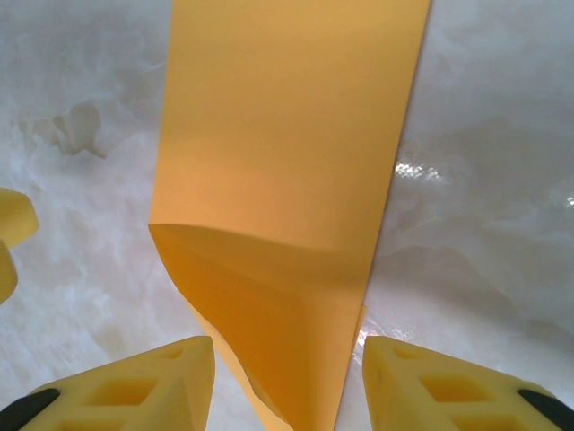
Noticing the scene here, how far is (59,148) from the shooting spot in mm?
190

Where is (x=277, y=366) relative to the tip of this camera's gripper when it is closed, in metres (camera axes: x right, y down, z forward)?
(-0.005, 0.024, 0.047)

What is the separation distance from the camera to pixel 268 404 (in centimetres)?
14.5

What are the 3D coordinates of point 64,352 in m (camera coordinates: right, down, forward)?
(-0.139, 0.083, 0.217)

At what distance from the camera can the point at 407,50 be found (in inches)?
4.13

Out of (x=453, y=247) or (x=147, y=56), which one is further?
(x=147, y=56)

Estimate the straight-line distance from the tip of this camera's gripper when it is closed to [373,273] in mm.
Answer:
42

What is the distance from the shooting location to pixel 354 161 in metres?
0.117

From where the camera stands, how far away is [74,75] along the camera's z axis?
0.576 feet

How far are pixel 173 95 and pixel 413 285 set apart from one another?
12.1 cm

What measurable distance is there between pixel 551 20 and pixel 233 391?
171 millimetres

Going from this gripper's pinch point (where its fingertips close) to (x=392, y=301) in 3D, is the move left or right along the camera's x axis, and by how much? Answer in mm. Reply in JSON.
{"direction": "right", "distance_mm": 35}

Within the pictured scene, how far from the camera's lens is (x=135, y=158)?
6.46 inches

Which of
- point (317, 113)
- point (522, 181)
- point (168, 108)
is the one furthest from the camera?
point (168, 108)

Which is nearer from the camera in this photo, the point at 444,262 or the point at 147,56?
the point at 444,262

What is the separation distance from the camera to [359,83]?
11.3 cm

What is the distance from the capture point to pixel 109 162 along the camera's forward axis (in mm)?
173

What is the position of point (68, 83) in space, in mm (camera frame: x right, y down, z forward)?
(-112, -70, 179)

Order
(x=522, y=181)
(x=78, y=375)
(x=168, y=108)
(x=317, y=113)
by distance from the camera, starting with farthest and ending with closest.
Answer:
(x=168, y=108) → (x=317, y=113) → (x=522, y=181) → (x=78, y=375)

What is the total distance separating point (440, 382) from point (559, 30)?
0.092 metres

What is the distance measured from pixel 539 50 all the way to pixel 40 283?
0.268 meters

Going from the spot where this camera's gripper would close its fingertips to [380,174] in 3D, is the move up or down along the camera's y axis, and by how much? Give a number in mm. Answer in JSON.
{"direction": "up", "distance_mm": 50}

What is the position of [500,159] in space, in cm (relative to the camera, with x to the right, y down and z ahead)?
(6.0, -1.7, 9.9)

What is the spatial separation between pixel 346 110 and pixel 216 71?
5.6cm

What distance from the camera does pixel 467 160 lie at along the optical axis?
0.102 m
